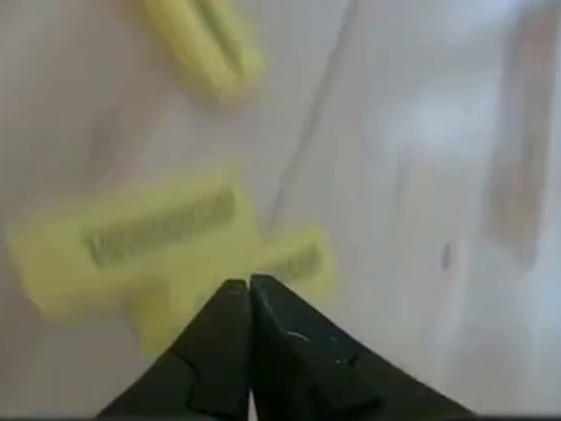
Q1. Could you tell me how far apart the spot at (16, 406) and the spot at (339, 147) really are in m? Format: JSON
A1. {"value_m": 0.13}

Q2. Work out how far the spot at (90, 211) is from the camera's viewpoint. Report lengths in m. Format: JSON
A2. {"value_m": 0.13}

Q3. From where the camera stands, is the spot at (339, 147) or the spot at (289, 395) closer? Format: JSON
A3. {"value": "spot at (289, 395)"}

Q4. Assess if the spot at (195, 209) is at a larger distance from the camera than the spot at (16, 406). Format: JSON
A4. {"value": true}

Q5. How far off is the spot at (289, 395) from the spot at (344, 99) in m? Format: JSON
A5. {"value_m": 0.14}

Q6. Distance of the spot at (453, 28) from the lens in m? Format: JSON
A6. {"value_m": 0.26}

Q7. Looking at this photo, what's the depth of the spot at (344, 99) in m? Format: JSON
A7. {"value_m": 0.20}

Q8. Checking: how far is the spot at (195, 209) from the spot at (453, 28) in m? Format: JSON
A8. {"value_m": 0.17}

